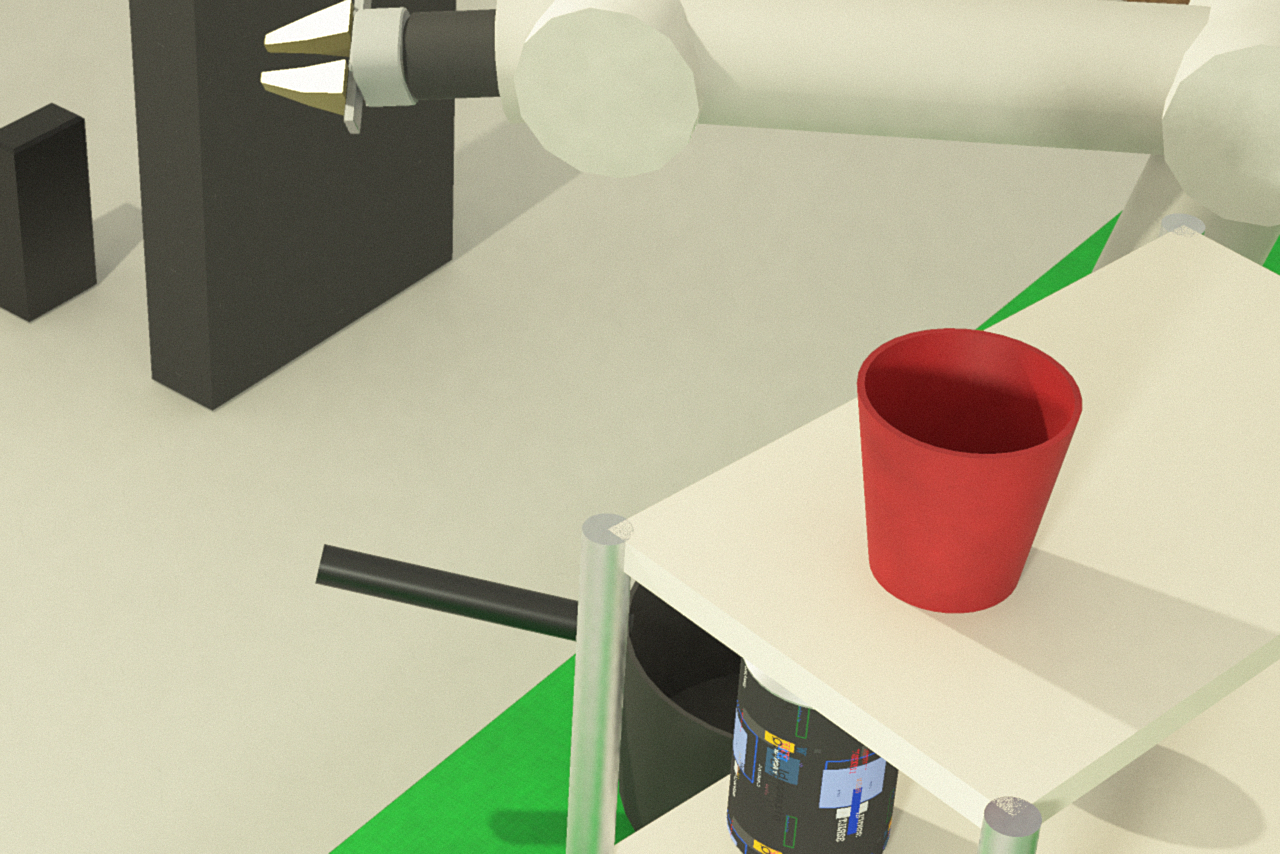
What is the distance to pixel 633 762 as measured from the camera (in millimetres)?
1546

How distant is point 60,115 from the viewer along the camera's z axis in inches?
116.81

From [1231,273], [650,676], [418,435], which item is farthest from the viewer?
[418,435]

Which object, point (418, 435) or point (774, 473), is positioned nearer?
point (774, 473)

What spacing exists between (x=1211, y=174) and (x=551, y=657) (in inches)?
50.13

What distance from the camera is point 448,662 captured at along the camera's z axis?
8.599 ft

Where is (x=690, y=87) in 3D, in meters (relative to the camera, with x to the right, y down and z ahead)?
(0.027, -0.185, 1.544)

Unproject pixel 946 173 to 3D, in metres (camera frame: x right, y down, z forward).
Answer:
(0.366, -0.302, 3.385)

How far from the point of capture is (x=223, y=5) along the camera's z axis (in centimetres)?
267.6

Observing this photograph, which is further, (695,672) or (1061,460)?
(695,672)

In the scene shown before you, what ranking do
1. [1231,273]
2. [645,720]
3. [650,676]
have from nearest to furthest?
[1231,273], [645,720], [650,676]

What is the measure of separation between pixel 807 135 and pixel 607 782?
7.498ft

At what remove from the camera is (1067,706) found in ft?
3.543

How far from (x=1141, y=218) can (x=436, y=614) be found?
1.268m

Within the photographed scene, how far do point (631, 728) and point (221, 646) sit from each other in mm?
1152

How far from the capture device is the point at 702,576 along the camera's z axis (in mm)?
1132

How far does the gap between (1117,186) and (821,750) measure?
2268 millimetres

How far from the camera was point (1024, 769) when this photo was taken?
3.445 feet

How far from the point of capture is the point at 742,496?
1176 millimetres

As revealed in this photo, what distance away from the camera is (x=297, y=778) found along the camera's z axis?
8.155 feet

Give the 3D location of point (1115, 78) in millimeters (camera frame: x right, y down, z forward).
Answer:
(248, -182, 1479)

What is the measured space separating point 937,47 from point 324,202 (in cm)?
150.1

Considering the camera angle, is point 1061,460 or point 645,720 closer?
point 1061,460
